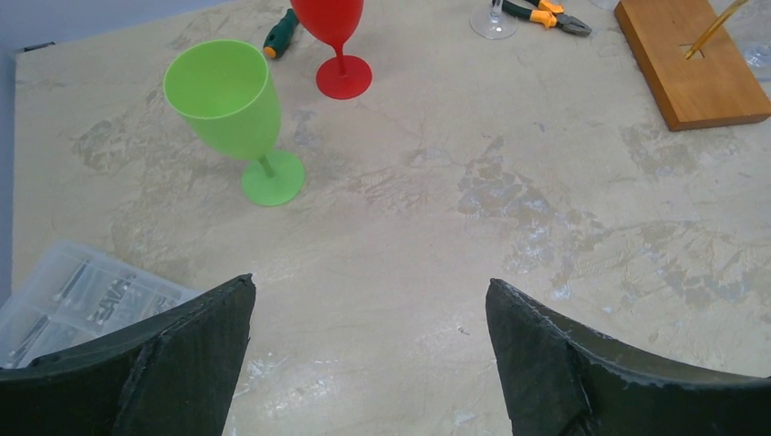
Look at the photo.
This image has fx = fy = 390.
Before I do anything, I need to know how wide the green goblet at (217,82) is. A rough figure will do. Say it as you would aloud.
seven centimetres
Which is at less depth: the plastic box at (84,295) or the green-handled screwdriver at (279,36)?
the plastic box
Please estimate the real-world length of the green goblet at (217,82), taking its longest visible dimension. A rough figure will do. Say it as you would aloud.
eighteen centimetres
